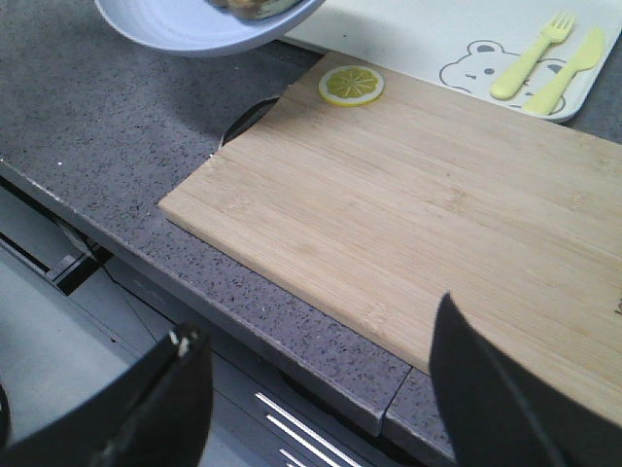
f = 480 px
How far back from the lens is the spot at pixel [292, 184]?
36.8 centimetres
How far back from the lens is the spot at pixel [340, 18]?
54.0 centimetres
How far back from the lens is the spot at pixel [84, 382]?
106.6 centimetres
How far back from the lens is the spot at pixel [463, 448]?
9.5 centimetres
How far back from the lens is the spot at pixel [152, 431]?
8.1 centimetres
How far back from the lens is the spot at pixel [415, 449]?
27.6 centimetres
